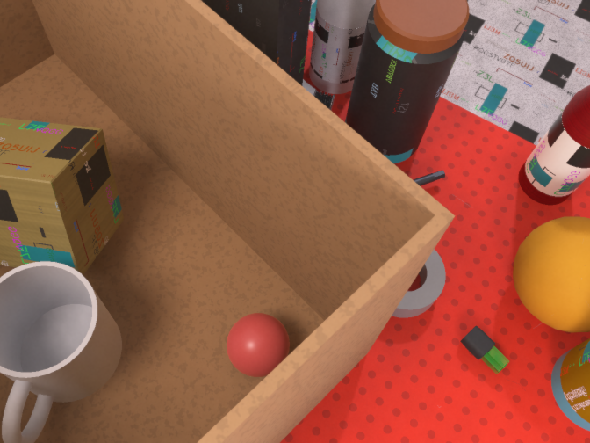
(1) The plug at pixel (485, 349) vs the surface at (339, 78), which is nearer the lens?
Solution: The plug at pixel (485, 349)
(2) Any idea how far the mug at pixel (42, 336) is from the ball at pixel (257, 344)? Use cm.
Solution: 15.6 cm
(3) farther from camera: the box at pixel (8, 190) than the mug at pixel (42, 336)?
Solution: No
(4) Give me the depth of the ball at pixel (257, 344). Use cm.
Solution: 40.0 cm
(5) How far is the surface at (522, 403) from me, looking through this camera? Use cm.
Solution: 43.8 cm
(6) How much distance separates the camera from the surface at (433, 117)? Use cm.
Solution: 54.5 cm
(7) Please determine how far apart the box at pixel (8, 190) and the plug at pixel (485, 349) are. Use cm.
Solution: 33.4 cm
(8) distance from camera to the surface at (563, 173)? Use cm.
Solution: 47.1 cm
